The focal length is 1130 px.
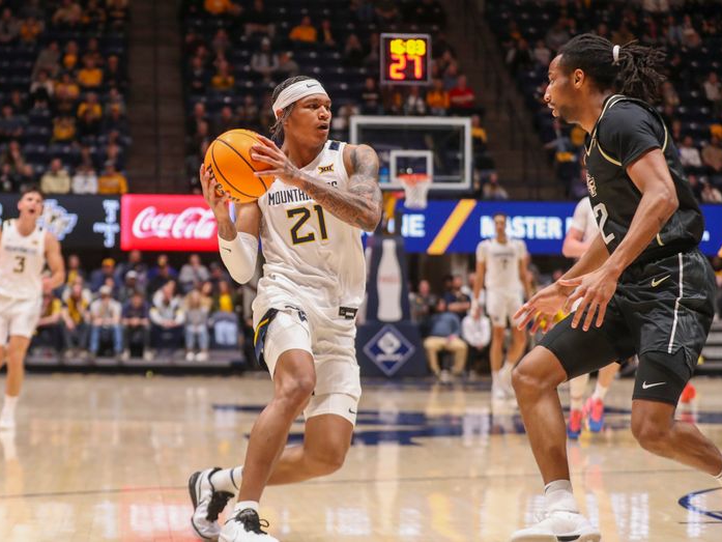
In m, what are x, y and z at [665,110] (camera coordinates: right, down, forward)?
(5.61, -2.96, 20.90)

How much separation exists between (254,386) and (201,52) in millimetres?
8369

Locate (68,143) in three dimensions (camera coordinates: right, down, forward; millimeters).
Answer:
(-4815, -2100, 18595)

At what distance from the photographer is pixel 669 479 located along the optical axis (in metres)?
6.72

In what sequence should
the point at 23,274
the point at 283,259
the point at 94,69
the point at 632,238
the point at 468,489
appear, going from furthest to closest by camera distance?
the point at 94,69 > the point at 23,274 > the point at 468,489 > the point at 283,259 > the point at 632,238

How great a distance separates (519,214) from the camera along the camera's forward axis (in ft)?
56.8

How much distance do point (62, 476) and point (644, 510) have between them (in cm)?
341

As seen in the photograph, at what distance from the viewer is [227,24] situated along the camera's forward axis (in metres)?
21.5

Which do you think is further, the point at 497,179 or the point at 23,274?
the point at 497,179

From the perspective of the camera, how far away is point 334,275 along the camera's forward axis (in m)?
4.91

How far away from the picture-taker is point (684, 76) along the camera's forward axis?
21999mm

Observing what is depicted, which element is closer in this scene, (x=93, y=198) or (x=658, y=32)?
(x=93, y=198)

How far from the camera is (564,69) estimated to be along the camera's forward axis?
14.7ft

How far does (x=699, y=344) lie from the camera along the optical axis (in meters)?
4.22

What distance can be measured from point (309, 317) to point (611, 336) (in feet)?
4.08

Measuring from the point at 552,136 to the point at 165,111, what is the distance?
7.09m

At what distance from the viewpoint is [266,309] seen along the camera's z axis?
4.78 meters

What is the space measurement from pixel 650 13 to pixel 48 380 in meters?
14.7

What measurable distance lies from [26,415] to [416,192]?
258 inches

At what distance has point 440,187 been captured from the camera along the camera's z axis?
51.3 feet

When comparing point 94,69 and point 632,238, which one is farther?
point 94,69

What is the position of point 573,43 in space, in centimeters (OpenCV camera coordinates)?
(84, -90, 449)

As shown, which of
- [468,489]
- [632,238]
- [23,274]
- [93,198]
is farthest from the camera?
[93,198]
